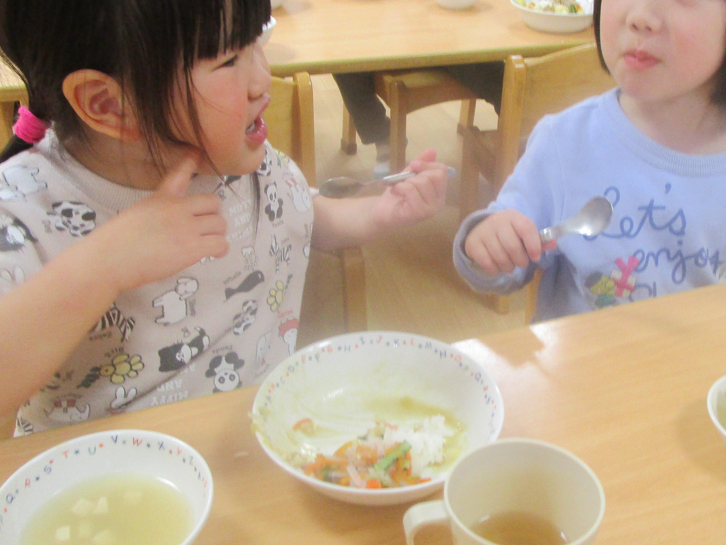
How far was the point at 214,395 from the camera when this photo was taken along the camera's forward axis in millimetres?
795

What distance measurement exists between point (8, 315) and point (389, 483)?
391mm

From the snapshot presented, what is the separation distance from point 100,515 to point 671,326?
2.11 ft

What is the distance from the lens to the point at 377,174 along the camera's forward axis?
3.04 metres

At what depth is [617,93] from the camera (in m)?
1.19

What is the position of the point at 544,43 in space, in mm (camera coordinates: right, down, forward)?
(463, -580, 1919)

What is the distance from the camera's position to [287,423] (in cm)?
76

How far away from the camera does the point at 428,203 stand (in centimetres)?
104

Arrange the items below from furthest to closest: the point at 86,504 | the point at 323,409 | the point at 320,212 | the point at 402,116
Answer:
the point at 402,116 → the point at 320,212 → the point at 323,409 → the point at 86,504

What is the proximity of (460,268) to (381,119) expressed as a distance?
2.10 meters

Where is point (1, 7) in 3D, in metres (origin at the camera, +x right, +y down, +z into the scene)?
(-0.34, -0.25, 0.77)

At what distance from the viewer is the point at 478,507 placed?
603mm

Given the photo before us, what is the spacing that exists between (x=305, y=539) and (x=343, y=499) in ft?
0.14

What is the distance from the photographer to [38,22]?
2.49ft

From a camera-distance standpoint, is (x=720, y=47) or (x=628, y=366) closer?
(x=628, y=366)

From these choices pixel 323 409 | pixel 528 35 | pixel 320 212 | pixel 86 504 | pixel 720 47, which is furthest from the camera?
pixel 528 35

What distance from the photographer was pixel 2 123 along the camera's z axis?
5.43 ft

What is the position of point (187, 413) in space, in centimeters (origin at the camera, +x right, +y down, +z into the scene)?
(-17, 14, 78)

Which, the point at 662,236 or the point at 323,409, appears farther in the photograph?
the point at 662,236

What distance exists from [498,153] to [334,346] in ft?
4.62

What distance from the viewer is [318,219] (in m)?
1.19

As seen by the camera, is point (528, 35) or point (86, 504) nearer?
point (86, 504)

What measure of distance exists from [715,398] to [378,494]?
0.37 m
